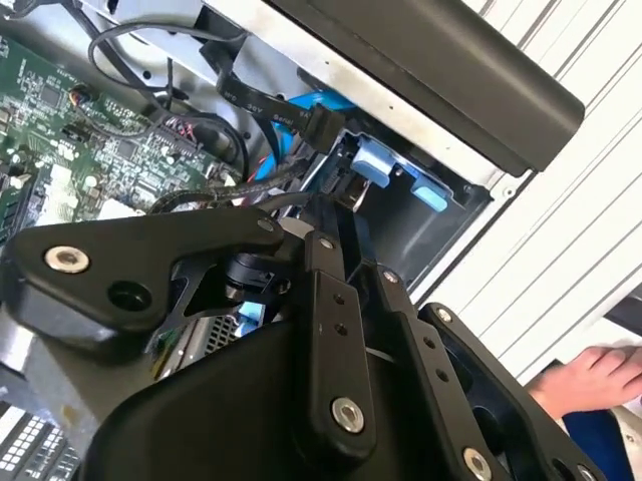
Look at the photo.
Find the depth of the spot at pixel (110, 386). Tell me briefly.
65 millimetres, roughly.
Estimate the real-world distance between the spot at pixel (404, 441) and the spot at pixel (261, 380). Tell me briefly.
Straight line: 29 millimetres.
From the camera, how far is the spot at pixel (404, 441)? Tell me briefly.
Looks like 73 millimetres.
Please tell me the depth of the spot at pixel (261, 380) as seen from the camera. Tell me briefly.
72 millimetres or so.
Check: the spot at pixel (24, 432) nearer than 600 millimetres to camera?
yes
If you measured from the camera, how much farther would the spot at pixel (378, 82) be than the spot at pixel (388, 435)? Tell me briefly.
It's 70 millimetres farther away.
